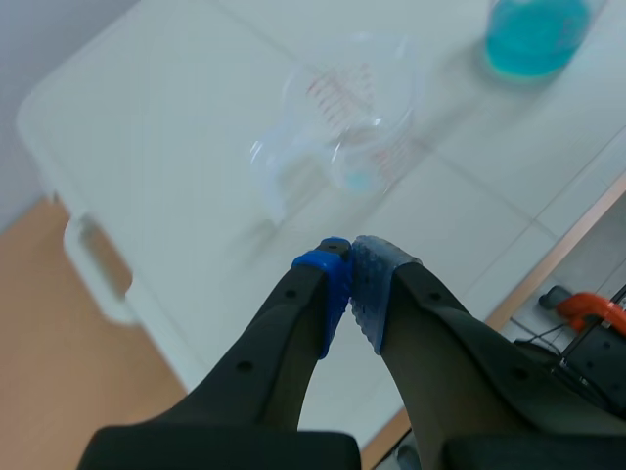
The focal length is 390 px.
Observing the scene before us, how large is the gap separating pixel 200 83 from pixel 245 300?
24.4 cm

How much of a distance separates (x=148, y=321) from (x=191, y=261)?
5.9 centimetres

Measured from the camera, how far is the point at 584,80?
1.013ft

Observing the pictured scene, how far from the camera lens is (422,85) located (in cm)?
34.2

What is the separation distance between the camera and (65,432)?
1.704 feet

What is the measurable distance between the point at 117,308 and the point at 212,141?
17.6 centimetres

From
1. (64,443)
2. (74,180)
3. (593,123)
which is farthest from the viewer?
(64,443)

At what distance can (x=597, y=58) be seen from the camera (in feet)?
1.028

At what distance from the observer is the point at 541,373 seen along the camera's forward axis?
0.067 m

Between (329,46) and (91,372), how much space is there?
0.530 metres

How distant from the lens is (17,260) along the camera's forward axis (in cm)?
64.4

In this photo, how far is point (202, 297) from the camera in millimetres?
312

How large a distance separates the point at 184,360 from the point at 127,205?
0.165m

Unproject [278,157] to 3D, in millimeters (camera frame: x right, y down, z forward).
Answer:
(-34, -77, 348)

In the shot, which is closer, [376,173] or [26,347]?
[376,173]

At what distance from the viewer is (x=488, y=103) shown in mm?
321

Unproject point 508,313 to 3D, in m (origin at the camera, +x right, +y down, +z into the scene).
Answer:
(0.132, 0.049, 0.262)

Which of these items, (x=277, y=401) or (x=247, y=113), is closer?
(x=277, y=401)

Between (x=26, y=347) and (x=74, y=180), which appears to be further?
(x=26, y=347)

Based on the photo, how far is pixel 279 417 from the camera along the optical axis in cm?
7.0

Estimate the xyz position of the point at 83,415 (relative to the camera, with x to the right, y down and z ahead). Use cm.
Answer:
(-31.9, 23.8, 52.3)

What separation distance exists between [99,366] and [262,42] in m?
0.483

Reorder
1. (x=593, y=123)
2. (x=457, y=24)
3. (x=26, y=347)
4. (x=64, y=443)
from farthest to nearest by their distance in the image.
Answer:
(x=26, y=347) > (x=64, y=443) > (x=457, y=24) > (x=593, y=123)
